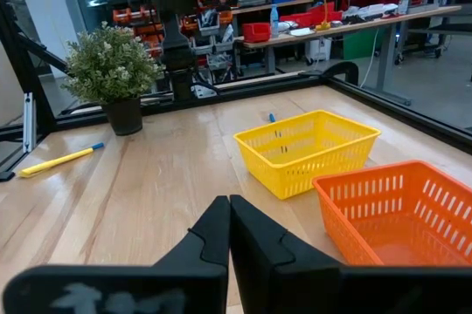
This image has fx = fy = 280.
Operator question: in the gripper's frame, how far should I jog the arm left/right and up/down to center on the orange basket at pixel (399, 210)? 19.5cm right; 9.6cm down
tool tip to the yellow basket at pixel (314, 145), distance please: 36.8cm
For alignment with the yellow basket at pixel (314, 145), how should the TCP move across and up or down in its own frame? 16.6cm right; 7.9cm down
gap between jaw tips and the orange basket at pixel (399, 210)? 26.6cm
